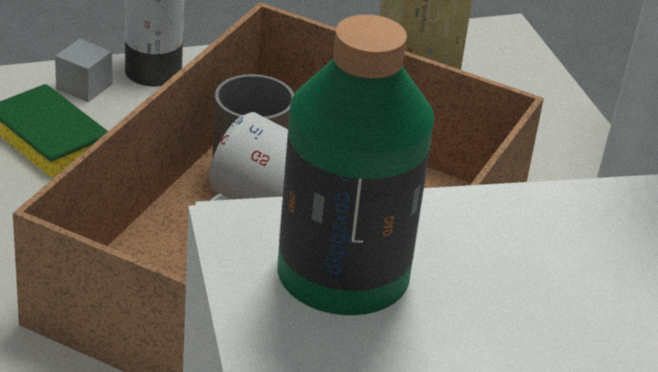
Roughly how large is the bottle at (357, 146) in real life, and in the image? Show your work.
True size ≈ 13.9 cm
Edges: (333, 313), (376, 15)
Apparent size = √((376 - 333)² + (313 - 15)²) = 301 px
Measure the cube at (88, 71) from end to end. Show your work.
True size ≈ 6.4 cm
Edges: (55, 58), (112, 81)
Apparent size = √((112 - 55)² + (81 - 58)²) = 61 px
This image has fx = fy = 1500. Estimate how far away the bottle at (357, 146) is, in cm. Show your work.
Depth = focal length × true size / apparent size = 1500 × 13.9 / 301 = 69.3 cm
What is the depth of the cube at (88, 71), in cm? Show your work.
Depth = focal length × true size / apparent size = 1500 × 6.4 / 61 = 157.4 cm
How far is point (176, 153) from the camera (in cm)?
140.8
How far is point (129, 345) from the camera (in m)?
1.20
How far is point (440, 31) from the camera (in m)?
1.46
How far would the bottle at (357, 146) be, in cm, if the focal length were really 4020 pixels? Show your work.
Depth = focal length × true size / apparent size = 4020 × 13.9 / 301 = 185.6 cm
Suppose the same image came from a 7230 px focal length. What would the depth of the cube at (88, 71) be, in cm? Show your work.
Depth = focal length × true size / apparent size = 7230 × 6.4 / 61 = 758.6 cm
